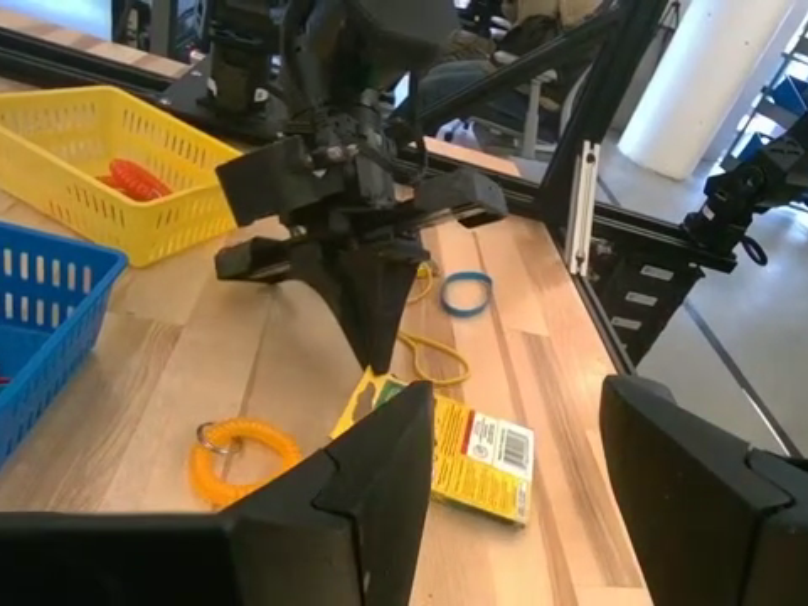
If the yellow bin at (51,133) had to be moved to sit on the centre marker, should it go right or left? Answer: Right.
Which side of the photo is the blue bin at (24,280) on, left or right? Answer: Left.
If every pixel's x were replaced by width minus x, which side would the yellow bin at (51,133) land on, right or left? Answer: Right.
